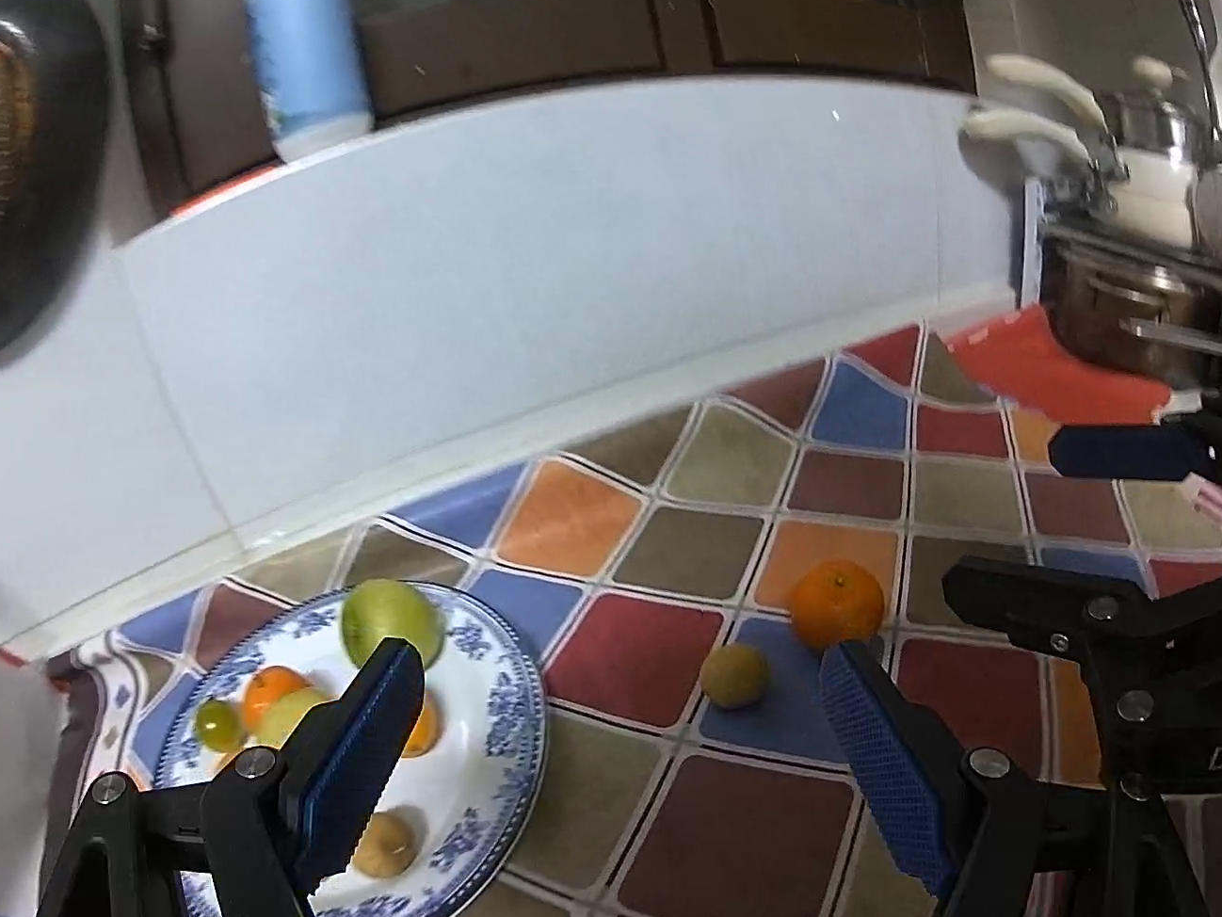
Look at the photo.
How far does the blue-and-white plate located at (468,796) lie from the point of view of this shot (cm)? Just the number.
19.8
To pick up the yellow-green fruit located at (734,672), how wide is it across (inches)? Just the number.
1.1
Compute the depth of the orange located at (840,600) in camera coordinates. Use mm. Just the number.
223
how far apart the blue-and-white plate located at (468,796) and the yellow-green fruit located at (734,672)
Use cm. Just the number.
11.6
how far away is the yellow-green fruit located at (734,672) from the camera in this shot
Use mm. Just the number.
216
